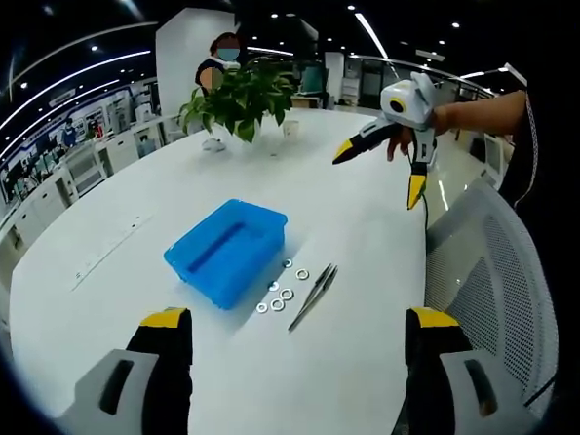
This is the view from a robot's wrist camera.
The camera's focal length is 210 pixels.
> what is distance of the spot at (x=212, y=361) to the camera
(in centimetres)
19.0
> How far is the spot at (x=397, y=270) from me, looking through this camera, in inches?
11.4
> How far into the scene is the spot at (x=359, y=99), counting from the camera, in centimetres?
516.3
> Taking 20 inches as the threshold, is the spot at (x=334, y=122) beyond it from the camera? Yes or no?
Yes
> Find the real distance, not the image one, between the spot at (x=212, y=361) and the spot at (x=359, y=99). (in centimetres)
653.6
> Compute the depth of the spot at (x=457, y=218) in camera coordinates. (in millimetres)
289
